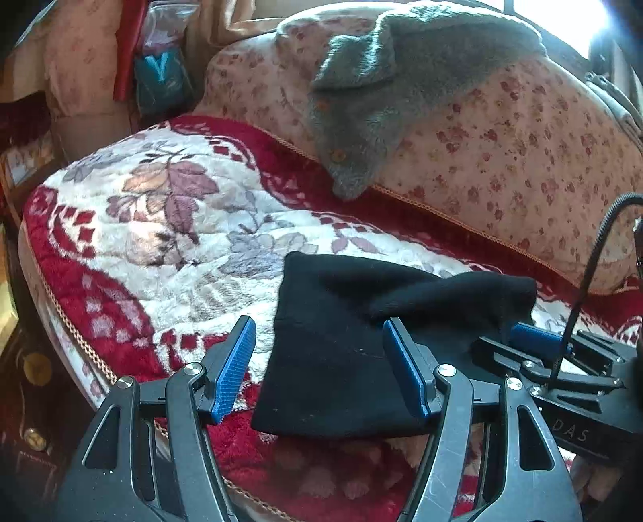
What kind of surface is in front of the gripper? It is a padded seat covered with a red and cream floral fabric.
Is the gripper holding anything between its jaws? No, the jaws look open and empty.
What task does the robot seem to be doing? It seems to be handling or folding a dark piece of cloth.
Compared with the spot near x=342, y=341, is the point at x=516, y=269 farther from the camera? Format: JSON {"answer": true}
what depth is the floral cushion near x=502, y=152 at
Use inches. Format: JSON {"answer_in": 14.4}
